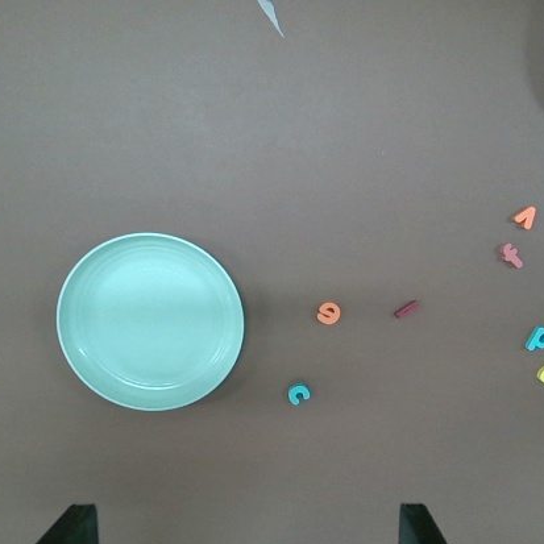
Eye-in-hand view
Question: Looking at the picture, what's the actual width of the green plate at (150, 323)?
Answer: Around 0.197 metres.

